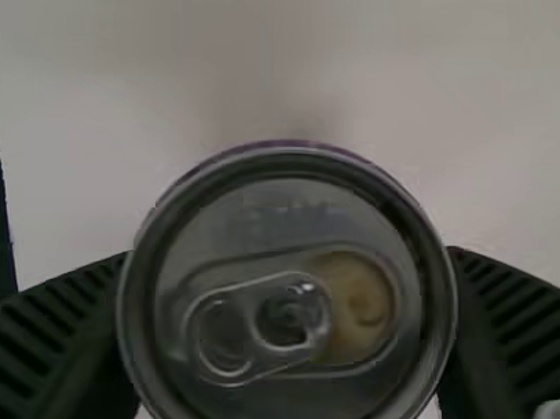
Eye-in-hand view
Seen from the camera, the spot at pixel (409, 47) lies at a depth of 231 millimeters.
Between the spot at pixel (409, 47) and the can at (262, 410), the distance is 186 millimeters.
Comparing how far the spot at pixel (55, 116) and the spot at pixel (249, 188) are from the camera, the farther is the spot at pixel (55, 116).
